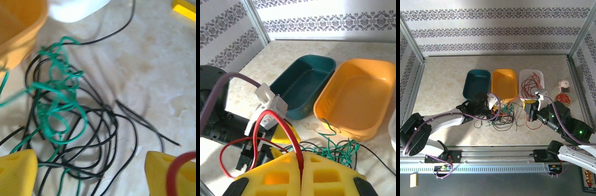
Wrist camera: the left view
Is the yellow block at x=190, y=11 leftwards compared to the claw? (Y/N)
N
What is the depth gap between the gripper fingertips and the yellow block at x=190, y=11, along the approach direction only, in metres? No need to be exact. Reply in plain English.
The approach depth from the fingertips to the yellow block at x=190, y=11 is about 0.34 metres.
